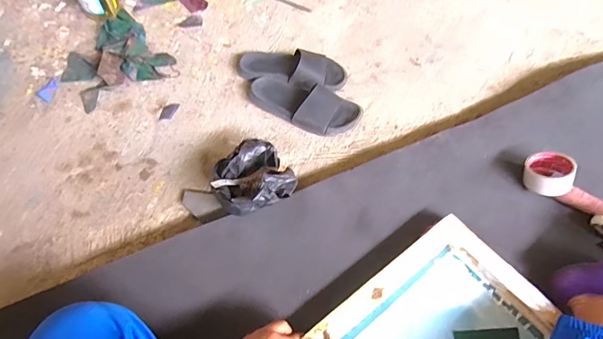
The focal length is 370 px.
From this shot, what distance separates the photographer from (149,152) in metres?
0.838

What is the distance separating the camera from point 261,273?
676mm

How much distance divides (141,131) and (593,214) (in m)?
0.956

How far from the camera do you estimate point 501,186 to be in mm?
746

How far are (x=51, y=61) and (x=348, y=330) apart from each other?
987 millimetres

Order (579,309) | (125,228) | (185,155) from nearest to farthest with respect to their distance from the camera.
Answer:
(579,309) < (125,228) < (185,155)

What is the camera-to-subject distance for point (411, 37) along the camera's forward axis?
1052mm

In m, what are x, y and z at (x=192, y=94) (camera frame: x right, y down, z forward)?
(-0.271, -0.187, 0.922)

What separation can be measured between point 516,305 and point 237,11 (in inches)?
39.41

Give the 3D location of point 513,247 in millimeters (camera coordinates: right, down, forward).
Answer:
(380, 140, 662)

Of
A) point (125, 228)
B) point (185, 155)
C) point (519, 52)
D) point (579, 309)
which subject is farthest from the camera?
point (519, 52)

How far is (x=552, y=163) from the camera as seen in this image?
716 mm

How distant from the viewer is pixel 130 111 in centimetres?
89.4

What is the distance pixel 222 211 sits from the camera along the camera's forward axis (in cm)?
72.1

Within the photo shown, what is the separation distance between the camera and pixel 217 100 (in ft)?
2.997

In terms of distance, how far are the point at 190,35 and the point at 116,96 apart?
0.270 m

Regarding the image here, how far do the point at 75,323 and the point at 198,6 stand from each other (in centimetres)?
91.3

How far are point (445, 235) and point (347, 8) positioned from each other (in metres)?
0.754

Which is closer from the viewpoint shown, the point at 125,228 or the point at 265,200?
the point at 265,200

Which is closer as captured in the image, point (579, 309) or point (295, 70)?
point (579, 309)

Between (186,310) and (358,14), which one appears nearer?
(186,310)

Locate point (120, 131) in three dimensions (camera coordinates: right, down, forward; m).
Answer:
(-0.424, -0.089, 0.866)

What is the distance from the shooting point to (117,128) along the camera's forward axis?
2.857ft
